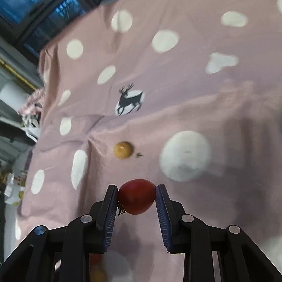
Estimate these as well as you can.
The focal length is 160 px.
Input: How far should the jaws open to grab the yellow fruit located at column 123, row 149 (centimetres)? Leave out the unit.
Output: 3.2
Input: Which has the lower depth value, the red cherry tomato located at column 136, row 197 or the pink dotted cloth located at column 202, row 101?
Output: red cherry tomato
